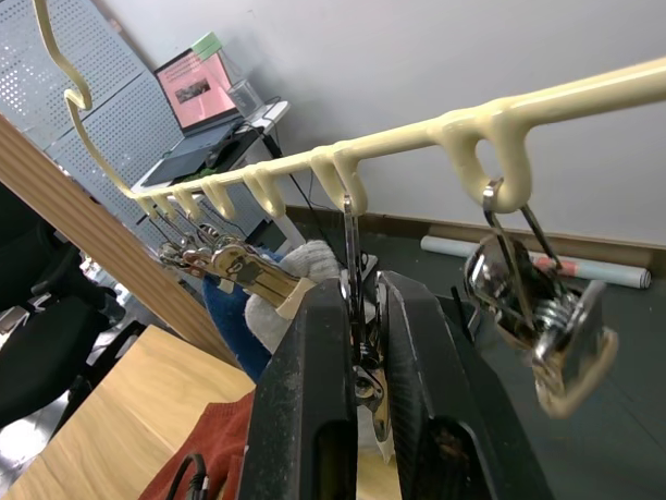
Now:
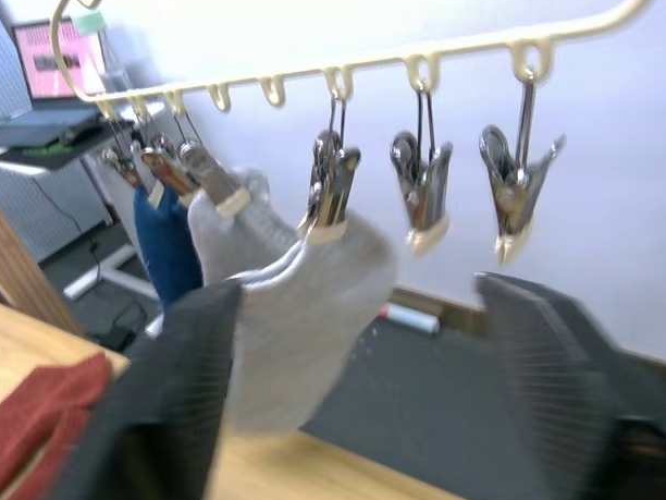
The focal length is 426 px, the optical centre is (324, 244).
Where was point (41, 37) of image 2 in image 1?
[177, 71]
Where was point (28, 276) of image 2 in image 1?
[192, 313]
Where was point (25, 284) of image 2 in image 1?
[191, 321]
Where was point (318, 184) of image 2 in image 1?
moved
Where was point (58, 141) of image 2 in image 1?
[205, 164]
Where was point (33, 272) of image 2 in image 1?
[194, 309]
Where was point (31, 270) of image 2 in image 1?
[192, 307]
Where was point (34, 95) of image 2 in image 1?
[183, 125]
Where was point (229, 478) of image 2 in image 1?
out of view
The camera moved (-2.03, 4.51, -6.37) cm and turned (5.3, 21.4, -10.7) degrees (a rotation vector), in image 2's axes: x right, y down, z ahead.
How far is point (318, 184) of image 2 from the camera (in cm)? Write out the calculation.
Same point in image 1: it moved, so can't triangulate
Depth ≈ 15.6 cm
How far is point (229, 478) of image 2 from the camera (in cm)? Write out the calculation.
Same point in image 1: out of view, so can't triangulate
Depth ≈ 31.5 cm
